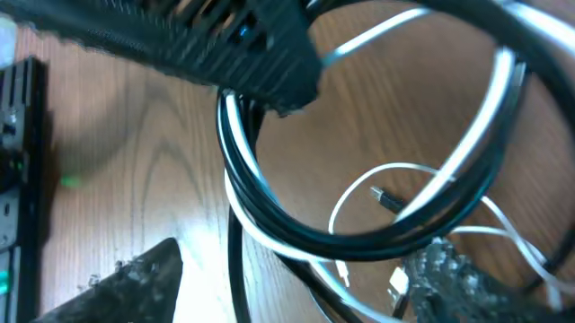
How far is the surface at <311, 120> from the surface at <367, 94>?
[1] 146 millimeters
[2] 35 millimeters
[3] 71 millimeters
[3] 71 millimeters
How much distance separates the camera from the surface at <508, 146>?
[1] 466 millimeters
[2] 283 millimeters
[2] 283 millimeters
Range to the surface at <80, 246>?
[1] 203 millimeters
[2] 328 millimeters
[2] 328 millimeters
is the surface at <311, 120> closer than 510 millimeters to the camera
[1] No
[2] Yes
[2] Yes
